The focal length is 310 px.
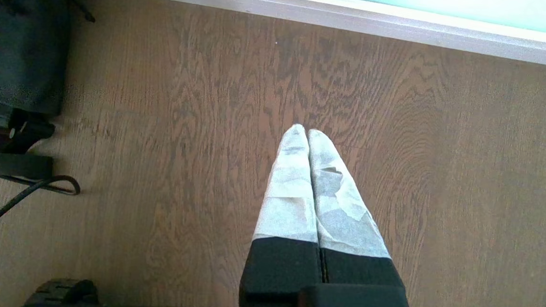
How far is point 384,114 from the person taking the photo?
0.595 meters

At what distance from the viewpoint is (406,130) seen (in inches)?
23.48

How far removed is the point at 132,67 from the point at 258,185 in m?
0.330

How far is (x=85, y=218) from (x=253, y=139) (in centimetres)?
35.5

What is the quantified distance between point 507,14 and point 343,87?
275mm

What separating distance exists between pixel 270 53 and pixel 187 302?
0.504m

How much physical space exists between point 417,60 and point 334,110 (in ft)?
0.636

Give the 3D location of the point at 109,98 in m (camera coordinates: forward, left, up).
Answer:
(0.585, 0.311, 0.105)

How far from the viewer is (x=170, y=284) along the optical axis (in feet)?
1.924

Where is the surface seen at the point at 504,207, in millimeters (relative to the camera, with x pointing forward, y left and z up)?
(601, -468, -110)

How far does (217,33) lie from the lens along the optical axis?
23.17 inches

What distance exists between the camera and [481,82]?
1.964 ft

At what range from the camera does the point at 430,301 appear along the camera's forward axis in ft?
1.951

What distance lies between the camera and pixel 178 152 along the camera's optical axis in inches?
23.17

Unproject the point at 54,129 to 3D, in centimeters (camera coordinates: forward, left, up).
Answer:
(57.8, 41.3, 4.5)

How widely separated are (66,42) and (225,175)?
38.6 centimetres

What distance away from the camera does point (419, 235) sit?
0.598 metres

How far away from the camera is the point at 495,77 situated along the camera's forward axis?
0.599 m
